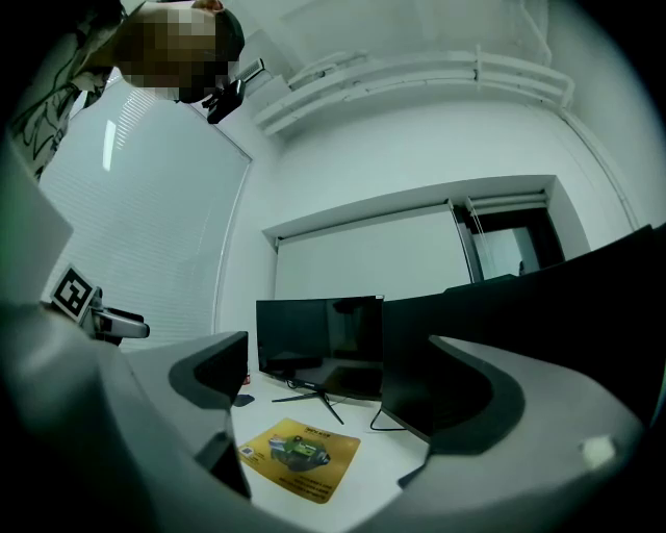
1. What's the depth of the spot at pixel [425, 236] in this frame?
Roughly 804 millimetres.
2. What's the depth of the spot at pixel [222, 224] in this frame?
Roughly 881 millimetres.
3. What's the depth of the spot at pixel [333, 155] in this frame?
Roughly 1100 millimetres.
4. What's the depth of the spot at pixel [209, 172] in this frame?
Roughly 786 millimetres.
5. What's the depth of the spot at pixel [459, 275] in this frame?
Roughly 681 millimetres.
6. What's the depth of the spot at pixel [460, 299] in this frame?
Roughly 217 millimetres.
7. Looking at this photo, what's the depth of the spot at pixel [368, 192]?
Approximately 858 millimetres.
